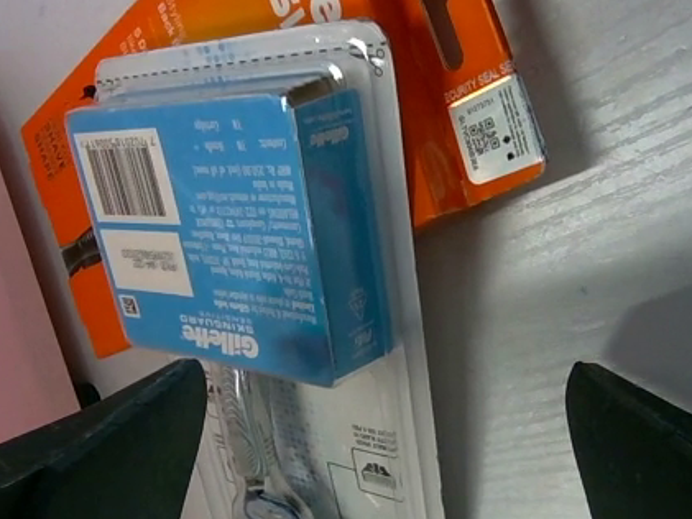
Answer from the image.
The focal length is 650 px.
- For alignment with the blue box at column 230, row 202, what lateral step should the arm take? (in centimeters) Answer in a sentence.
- Centering the tool tip on the blue box at column 230, row 202 calls for a sideways translation of 3 cm left.
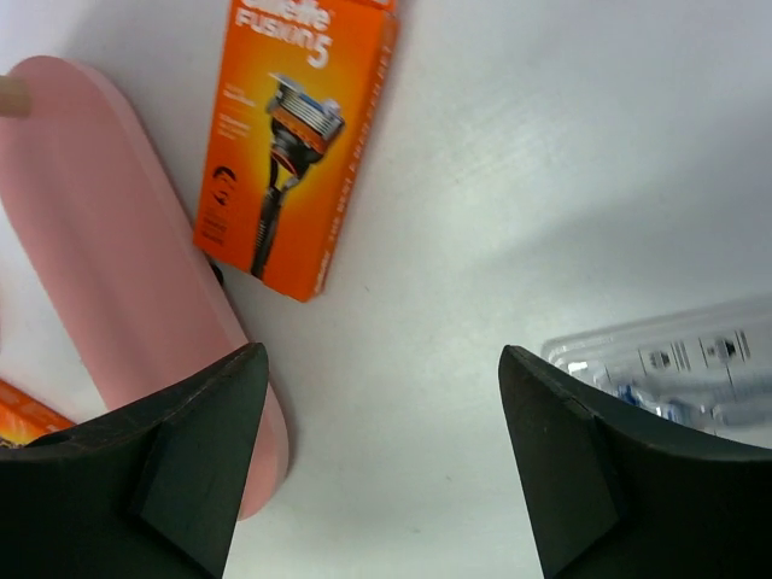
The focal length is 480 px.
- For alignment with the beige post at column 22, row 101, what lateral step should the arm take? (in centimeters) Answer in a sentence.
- Centering the tool tip on the beige post at column 22, row 101 calls for a sideways translation of 27 cm left.
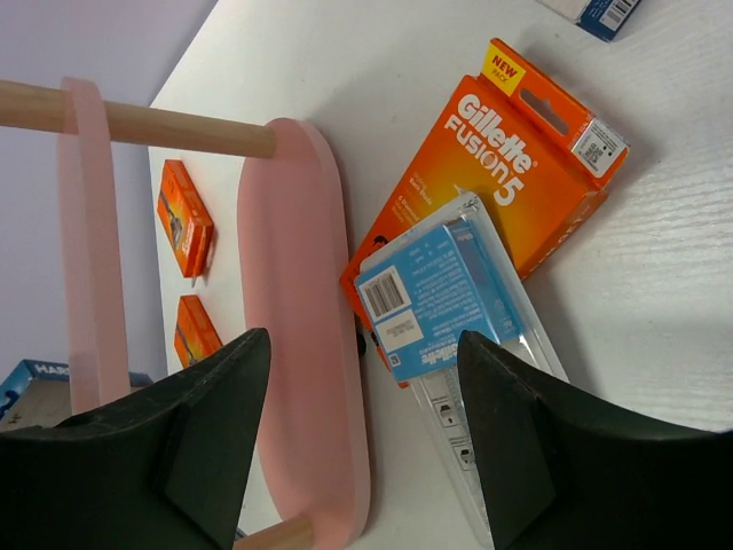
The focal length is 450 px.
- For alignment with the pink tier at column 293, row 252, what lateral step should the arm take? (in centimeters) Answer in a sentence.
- Centering the tool tip on the pink tier at column 293, row 252 calls for a sideways translation of 6 cm left.
